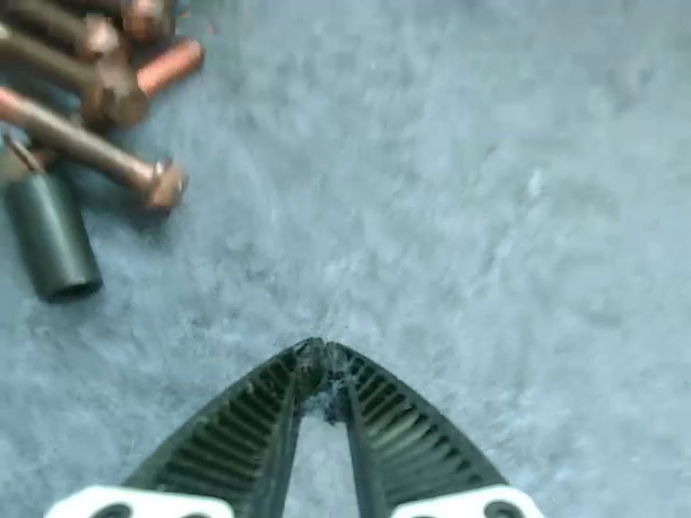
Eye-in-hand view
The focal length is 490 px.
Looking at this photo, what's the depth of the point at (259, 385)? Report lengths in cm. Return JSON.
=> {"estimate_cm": 11}
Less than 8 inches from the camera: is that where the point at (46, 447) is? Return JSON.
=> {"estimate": true}
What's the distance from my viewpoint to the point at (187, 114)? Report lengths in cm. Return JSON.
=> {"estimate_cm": 17}
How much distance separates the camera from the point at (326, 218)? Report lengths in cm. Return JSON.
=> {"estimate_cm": 17}
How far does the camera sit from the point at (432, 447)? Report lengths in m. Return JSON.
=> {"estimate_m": 0.09}
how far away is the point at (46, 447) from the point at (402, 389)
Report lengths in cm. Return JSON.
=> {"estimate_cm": 11}
